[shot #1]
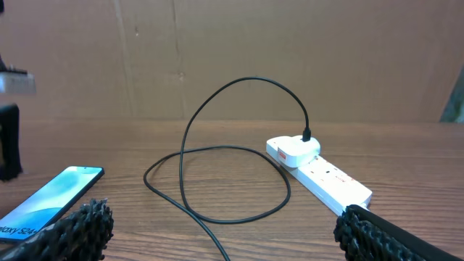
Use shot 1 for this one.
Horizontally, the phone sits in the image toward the left.
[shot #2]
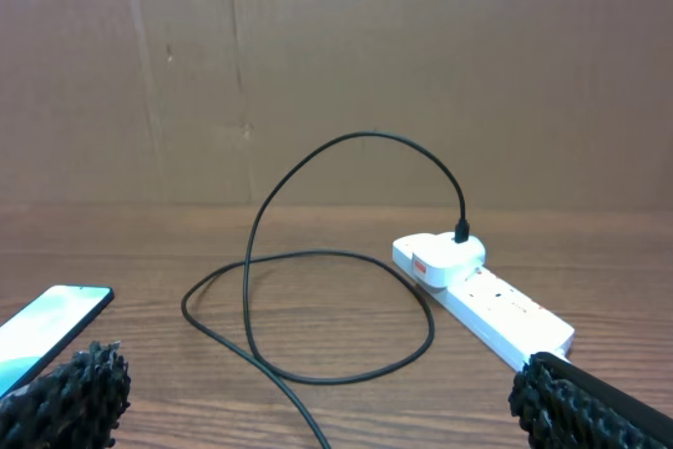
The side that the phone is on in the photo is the left.
